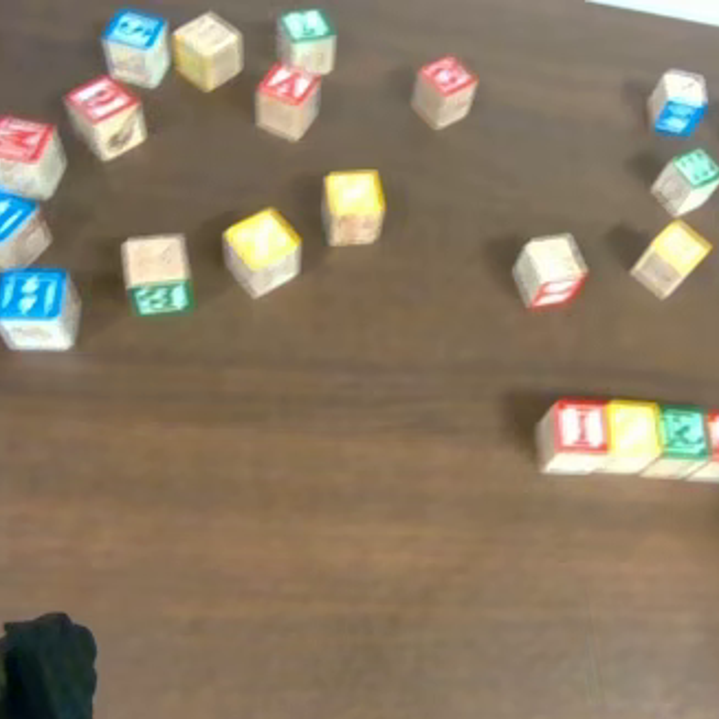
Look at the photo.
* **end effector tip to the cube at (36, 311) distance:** 33.9 centimeters.
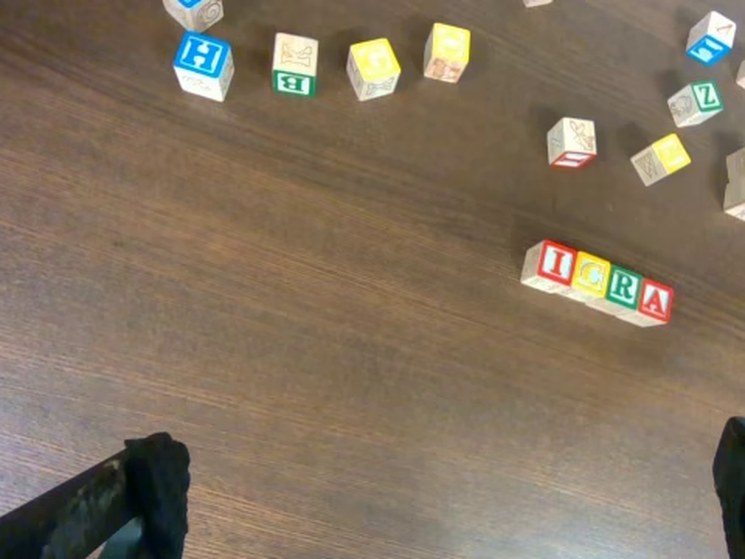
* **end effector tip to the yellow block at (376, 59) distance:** 35.1 centimeters.
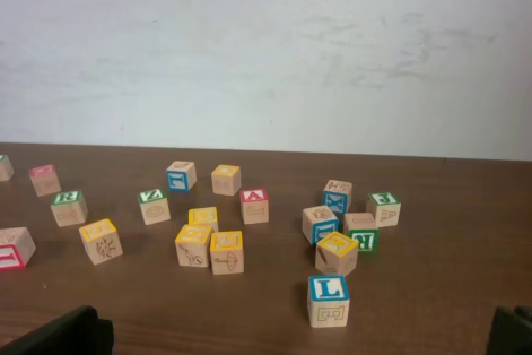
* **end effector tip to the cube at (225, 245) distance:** 26.7 centimeters.
